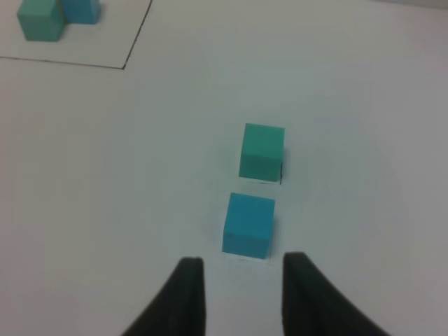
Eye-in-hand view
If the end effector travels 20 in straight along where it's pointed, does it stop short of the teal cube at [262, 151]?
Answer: nope
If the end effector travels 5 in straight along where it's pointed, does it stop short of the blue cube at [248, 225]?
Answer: yep
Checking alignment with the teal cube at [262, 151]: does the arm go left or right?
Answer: Pretty sure it's right.
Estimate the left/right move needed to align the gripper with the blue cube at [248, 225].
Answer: Should be 0.9 in right.
